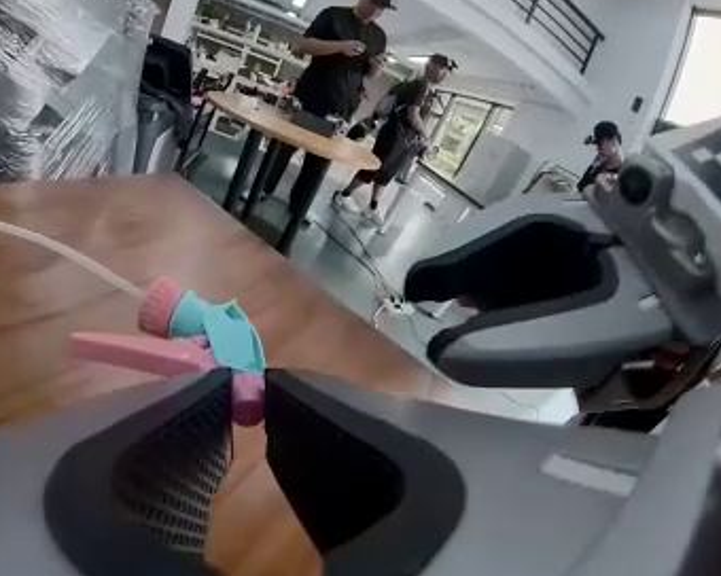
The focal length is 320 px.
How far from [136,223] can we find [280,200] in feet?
7.08

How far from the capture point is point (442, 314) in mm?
2332

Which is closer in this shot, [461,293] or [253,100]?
[461,293]

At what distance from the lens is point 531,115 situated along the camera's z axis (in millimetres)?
4385

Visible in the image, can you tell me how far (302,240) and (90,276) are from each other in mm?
1943

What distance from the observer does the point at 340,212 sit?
2.95 metres

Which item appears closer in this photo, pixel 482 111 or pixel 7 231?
pixel 7 231

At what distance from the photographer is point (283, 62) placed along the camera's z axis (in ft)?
9.38

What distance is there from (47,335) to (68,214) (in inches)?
6.76

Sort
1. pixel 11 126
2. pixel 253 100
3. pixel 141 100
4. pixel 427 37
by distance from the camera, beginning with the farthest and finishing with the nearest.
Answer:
1. pixel 427 37
2. pixel 253 100
3. pixel 141 100
4. pixel 11 126

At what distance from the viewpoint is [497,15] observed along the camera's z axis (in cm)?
284.7

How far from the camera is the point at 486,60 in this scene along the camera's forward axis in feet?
11.85

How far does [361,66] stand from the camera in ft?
5.71

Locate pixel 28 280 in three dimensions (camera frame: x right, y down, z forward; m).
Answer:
(-0.267, 0.010, 0.175)

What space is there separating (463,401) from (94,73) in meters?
0.74

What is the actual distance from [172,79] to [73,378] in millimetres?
1359

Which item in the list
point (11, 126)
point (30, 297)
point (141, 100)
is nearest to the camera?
point (30, 297)

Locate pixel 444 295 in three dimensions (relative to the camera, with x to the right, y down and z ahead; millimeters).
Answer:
(42, 4, 171)

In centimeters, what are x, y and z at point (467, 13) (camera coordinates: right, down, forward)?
(139.7, -279.6, 280.0)

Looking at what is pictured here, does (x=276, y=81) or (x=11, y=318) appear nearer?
(x=11, y=318)

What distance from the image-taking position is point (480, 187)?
4632 mm

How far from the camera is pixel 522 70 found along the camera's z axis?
342.5cm

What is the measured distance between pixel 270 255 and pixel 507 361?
356 mm
